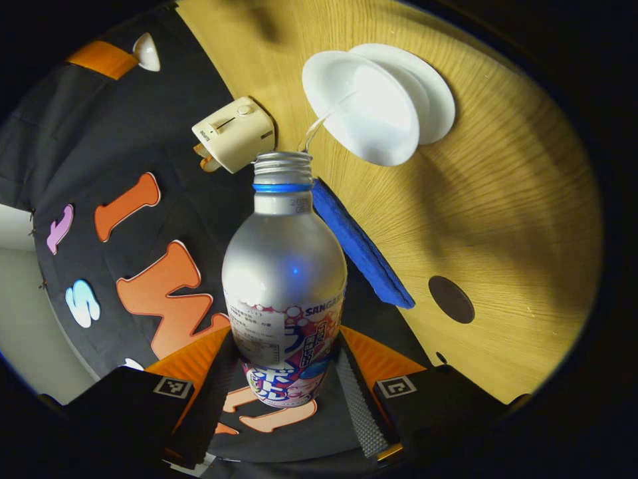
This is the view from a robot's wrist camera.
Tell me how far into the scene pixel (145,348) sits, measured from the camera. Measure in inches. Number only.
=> 16.4
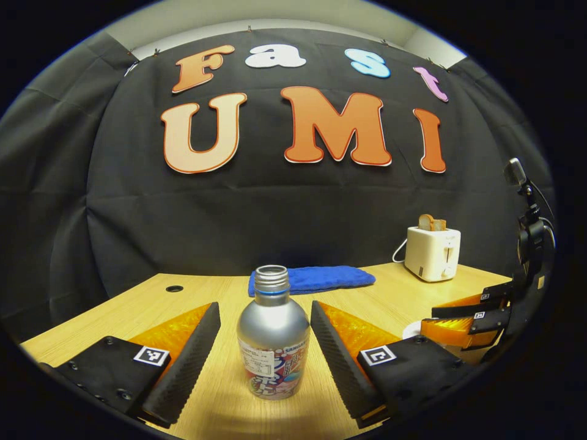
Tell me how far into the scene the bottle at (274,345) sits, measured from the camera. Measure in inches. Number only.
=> 4.5
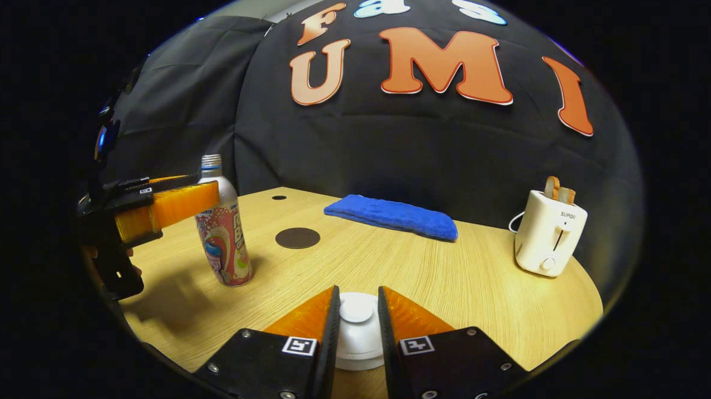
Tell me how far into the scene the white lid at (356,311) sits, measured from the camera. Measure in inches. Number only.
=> 4.7
